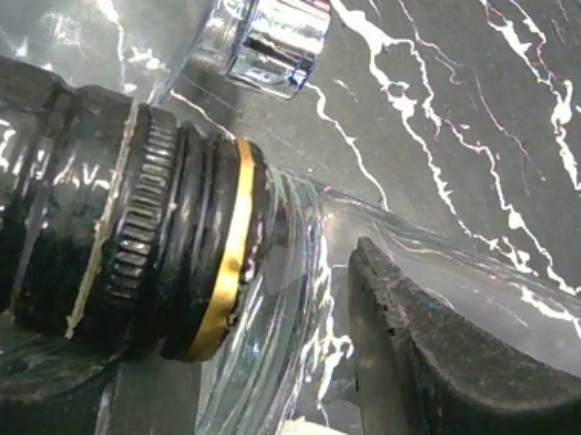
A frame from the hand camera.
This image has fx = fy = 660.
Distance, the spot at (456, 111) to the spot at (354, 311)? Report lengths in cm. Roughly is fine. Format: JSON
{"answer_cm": 16}
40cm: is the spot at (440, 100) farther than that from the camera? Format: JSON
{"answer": false}
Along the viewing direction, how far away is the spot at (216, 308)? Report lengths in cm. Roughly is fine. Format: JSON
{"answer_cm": 10}
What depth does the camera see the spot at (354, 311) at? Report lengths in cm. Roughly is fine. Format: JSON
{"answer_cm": 14}
